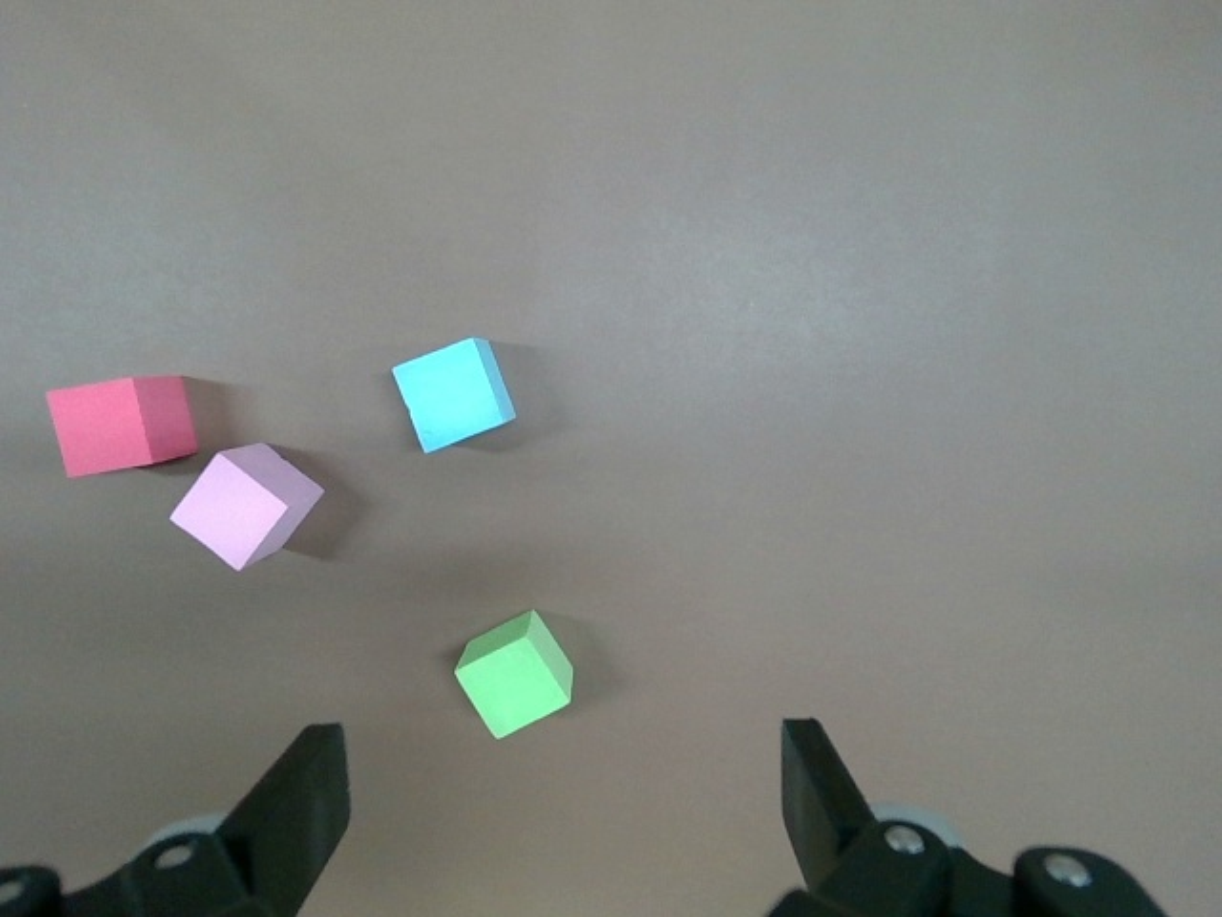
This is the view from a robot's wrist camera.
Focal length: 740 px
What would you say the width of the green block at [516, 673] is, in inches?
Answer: About 2.9 inches.
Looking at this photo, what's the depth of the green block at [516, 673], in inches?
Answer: I'd say 20.3 inches.
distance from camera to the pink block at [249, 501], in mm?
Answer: Around 496 millimetres.
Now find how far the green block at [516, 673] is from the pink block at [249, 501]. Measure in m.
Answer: The distance is about 0.216 metres.
